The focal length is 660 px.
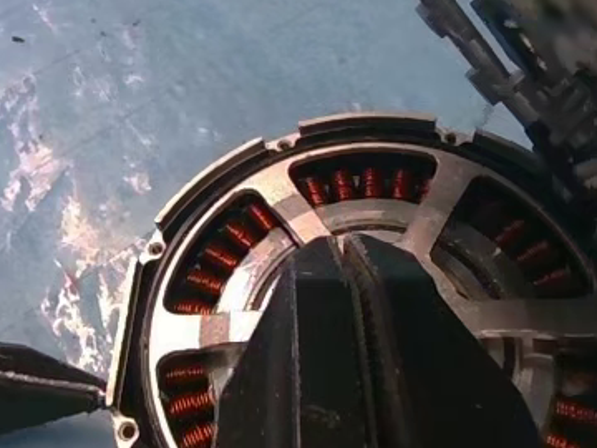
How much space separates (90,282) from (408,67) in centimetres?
10.8

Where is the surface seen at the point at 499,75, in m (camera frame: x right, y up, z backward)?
(0.029, 0.021, -0.095)

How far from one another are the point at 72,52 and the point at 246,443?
0.172m

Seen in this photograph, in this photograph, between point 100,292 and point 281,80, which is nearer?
point 100,292

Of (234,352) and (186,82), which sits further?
(186,82)

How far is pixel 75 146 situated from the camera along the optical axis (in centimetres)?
18.3

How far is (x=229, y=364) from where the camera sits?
113mm

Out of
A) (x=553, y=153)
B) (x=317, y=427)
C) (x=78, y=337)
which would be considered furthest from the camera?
(x=78, y=337)

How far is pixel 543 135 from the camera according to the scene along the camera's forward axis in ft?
0.330

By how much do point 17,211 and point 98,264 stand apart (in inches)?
1.16

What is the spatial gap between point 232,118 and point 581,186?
0.355 feet

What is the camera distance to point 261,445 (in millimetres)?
63

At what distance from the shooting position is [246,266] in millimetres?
119

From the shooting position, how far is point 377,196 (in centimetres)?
12.5

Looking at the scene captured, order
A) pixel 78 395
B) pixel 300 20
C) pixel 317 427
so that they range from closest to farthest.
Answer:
pixel 317 427, pixel 78 395, pixel 300 20

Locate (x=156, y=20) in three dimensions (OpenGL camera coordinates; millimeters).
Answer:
(-46, 66, -208)

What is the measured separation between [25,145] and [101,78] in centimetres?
3.1

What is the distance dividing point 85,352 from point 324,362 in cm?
9.9

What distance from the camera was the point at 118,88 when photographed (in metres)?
0.194

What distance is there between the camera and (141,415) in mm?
111

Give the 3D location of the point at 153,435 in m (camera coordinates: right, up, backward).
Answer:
(-0.024, -0.035, -0.110)

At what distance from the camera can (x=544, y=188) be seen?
0.115 metres

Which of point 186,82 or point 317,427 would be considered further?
point 186,82
